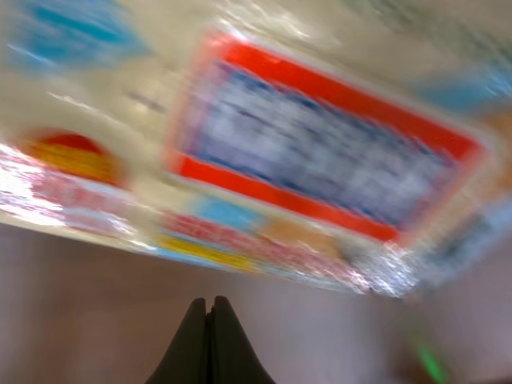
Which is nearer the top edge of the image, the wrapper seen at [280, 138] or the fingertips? The wrapper seen at [280, 138] is nearer the top of the image than the fingertips.
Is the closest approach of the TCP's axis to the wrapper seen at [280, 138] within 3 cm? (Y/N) N
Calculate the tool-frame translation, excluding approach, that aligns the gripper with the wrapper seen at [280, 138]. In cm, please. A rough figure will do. It's 3 cm right and 3 cm up.
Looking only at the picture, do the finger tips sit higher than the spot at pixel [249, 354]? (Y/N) Y.
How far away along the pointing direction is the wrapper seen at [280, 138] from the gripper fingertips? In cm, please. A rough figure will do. 6 cm more.
